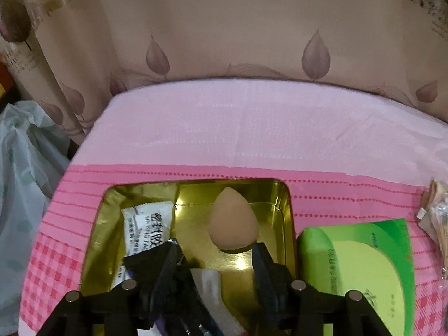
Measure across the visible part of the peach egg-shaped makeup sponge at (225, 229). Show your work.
Physical size ≈ 4.4 cm
Edge pixels: (212, 243), (250, 205)
Size in the image = sqrt((250 - 212)^2 + (243 - 205)^2) = 54 px
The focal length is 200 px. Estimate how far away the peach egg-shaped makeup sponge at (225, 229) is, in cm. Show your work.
Distance = focal length * physical size / size in the image = 200 * 4.4 / 54 = 16.3 cm
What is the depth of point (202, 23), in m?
0.24
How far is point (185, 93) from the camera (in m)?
0.33
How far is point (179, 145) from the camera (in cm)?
26.1
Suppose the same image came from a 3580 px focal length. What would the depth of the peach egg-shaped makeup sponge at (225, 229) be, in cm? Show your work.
Distance = focal length * physical size / size in the image = 3580 * 4.4 / 54 = 291.7 cm
